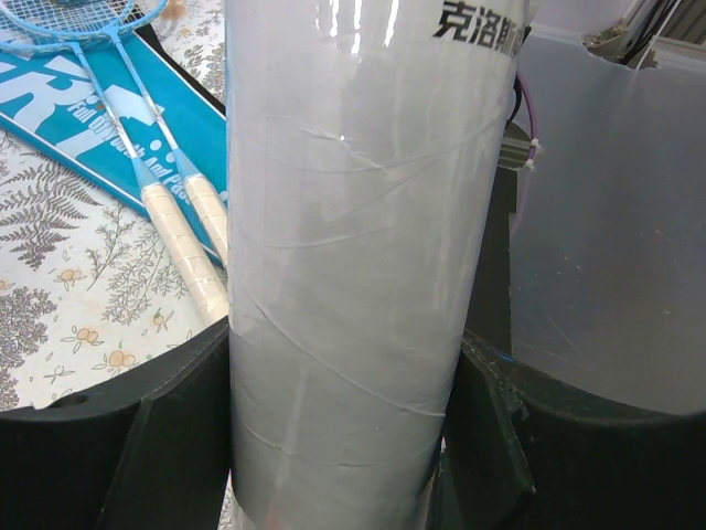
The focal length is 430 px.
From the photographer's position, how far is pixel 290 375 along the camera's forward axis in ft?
0.29

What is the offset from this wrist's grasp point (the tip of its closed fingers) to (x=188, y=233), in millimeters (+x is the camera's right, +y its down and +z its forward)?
(-131, -48, 216)

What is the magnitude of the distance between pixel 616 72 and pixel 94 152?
0.70 m

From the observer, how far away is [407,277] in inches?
3.19

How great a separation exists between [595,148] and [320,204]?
0.58 metres

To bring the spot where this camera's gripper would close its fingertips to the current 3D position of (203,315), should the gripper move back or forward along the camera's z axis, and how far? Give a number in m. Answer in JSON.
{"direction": "forward", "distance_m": 0.182}

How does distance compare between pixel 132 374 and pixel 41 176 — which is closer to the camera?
pixel 132 374

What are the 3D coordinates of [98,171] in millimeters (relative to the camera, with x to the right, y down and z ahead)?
(-237, -94, 414)

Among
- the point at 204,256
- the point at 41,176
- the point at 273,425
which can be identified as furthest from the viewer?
the point at 41,176

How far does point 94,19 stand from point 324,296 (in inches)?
23.98

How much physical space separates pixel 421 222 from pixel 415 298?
15 mm

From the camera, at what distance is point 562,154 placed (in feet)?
1.72

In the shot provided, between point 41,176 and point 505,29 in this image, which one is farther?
point 41,176

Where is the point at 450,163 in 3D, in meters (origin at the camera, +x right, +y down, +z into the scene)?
(0.019, -0.019, 0.077)

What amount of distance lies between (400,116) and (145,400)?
64mm

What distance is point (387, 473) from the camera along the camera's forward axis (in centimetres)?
9.4

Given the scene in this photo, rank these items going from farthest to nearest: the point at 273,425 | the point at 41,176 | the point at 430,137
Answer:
the point at 41,176 > the point at 273,425 > the point at 430,137

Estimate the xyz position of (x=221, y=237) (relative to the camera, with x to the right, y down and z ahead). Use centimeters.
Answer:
(-10.4, -2.6, 36.4)

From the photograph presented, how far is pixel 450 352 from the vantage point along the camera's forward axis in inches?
3.86

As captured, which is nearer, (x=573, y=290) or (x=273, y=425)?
(x=273, y=425)

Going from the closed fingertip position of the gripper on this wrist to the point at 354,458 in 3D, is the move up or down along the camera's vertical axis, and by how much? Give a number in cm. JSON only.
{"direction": "down", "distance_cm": 2.2}

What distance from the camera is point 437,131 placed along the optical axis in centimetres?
7.4

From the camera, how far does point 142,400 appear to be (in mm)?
73

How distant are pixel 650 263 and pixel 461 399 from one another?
1.483 ft

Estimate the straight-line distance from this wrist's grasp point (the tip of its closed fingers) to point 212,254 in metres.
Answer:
0.26

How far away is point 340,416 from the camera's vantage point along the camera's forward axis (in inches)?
3.48

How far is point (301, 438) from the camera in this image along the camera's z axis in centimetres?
9.2
